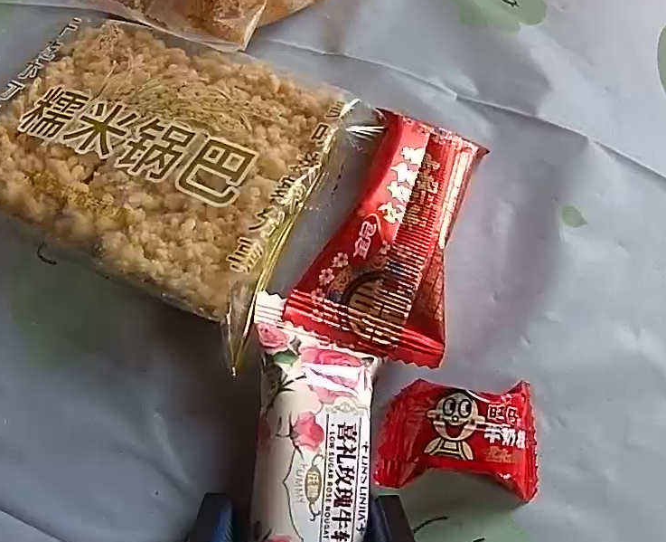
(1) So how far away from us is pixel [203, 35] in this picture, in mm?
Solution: Approximately 155 mm.
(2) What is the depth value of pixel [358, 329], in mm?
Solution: 126 mm.
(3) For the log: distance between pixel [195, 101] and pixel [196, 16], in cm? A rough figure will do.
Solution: Approximately 4 cm.
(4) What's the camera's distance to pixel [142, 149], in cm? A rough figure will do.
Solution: Somewhere near 13 cm.
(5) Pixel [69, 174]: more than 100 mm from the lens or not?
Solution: Yep.
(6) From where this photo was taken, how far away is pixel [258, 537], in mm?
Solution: 99 mm from the camera.
